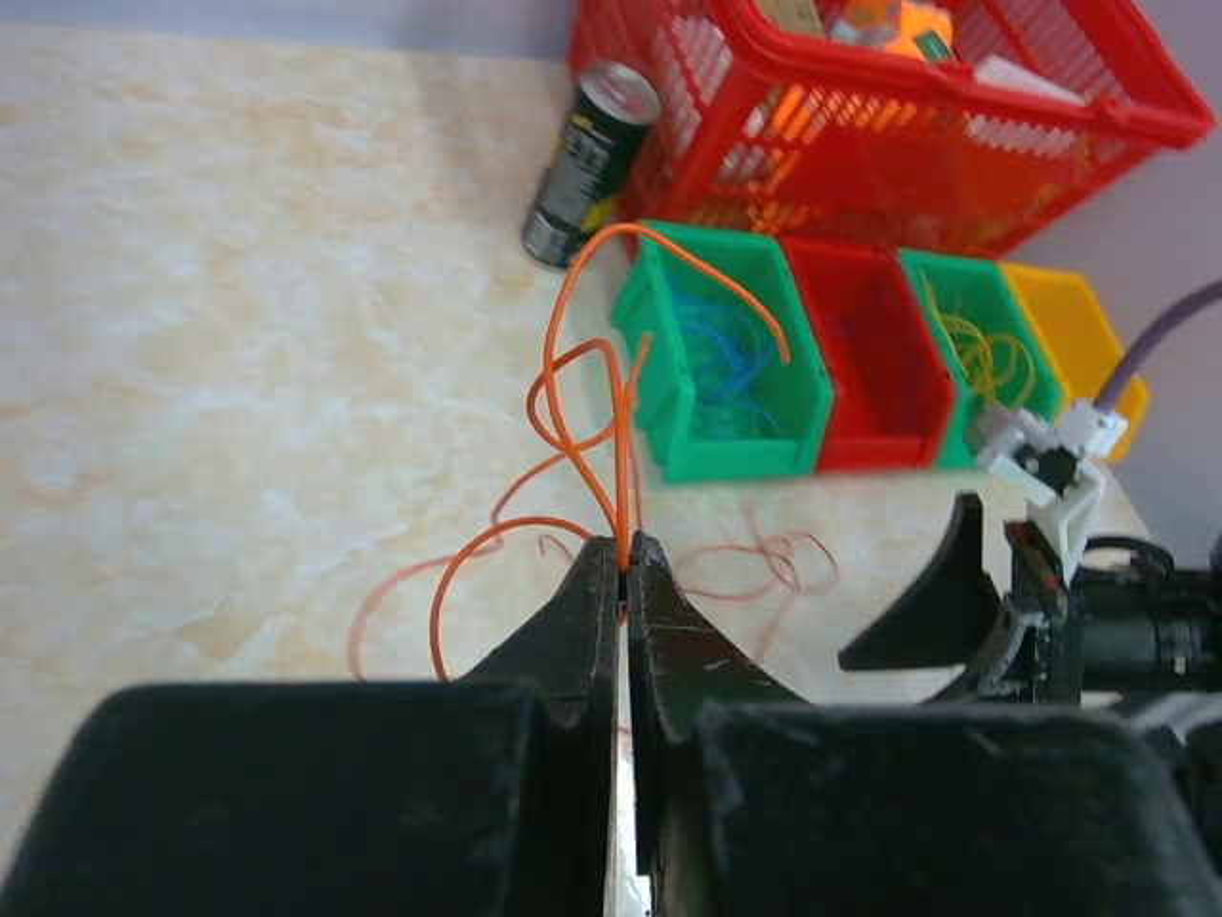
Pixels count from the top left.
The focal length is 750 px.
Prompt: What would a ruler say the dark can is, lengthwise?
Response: 14.8 cm

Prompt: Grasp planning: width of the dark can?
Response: 5.0 cm

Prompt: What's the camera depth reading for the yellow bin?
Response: 72.6 cm

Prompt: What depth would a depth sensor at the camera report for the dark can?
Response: 46.9 cm

